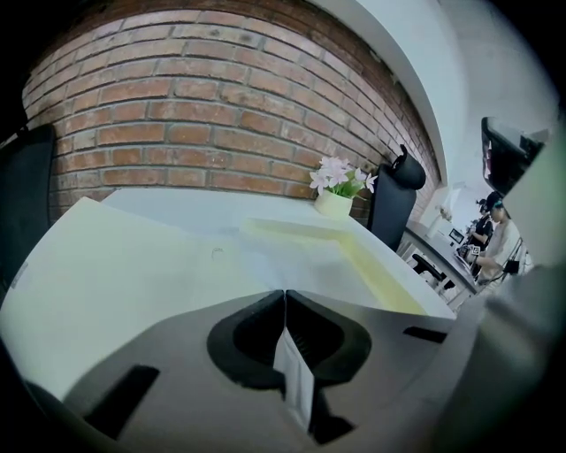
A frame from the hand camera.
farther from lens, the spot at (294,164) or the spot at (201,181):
The spot at (294,164)
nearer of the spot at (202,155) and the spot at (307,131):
The spot at (202,155)
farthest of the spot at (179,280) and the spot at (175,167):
The spot at (175,167)
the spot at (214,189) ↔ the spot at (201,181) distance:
5 centimetres
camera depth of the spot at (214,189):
37 centimetres
